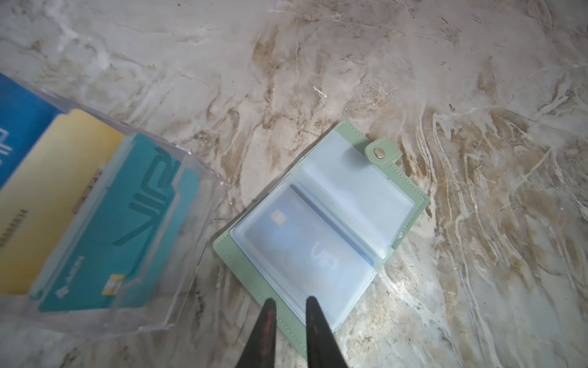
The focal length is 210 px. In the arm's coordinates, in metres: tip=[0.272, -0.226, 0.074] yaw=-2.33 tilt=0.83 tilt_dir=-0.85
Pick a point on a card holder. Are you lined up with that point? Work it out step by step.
Card holder: at (321, 223)
Where the gripper would land if lowered vertically: (279, 300)
Error right in the picture: about 0.031 m
Error up in the picture: about 0.050 m
Picture right, in the arm's axes = (cos(yaw), sin(yaw)) = (cos(-2.33), sin(-2.33)) = (-0.688, -0.725)
Picture up, in the arm's axes = (-sin(yaw), cos(yaw)) = (0.725, -0.688)
Move = error right * picture right + error up * picture up = 0.031 * (-0.688, -0.725) + 0.050 * (0.725, -0.688) = (0.015, -0.057) m
Goal = tip + move = (0.272, -0.226) + (0.015, -0.057) = (0.287, -0.283) m
Distance to move = sqrt(0.015^2 + (-0.057)^2) = 0.059 m
Lined up (within 0.02 m)? 0.059 >= 0.02, so no
